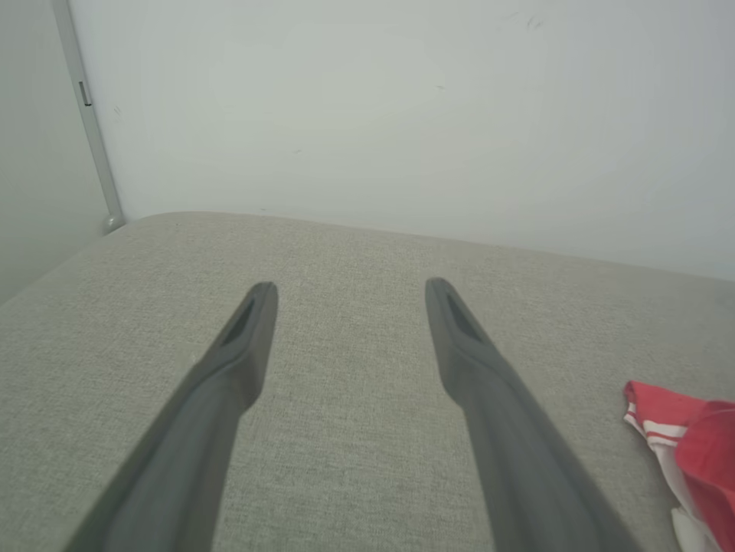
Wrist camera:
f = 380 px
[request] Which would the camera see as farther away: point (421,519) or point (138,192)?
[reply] In this photo, of point (421,519) and point (138,192), the more distant one is point (138,192).
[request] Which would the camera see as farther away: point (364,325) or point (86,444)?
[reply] In this photo, of point (364,325) and point (86,444), the more distant one is point (364,325).
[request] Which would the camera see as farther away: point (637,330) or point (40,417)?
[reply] In this photo, of point (637,330) and point (40,417), the more distant one is point (637,330).
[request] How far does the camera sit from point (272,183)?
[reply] The depth of point (272,183) is 64.4 centimeters.
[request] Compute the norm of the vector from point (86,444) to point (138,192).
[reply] The distance from point (86,444) to point (138,192) is 60.3 centimeters.
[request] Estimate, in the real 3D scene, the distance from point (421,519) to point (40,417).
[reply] Straight-line distance, point (421,519) to point (40,417): 22.9 centimeters.
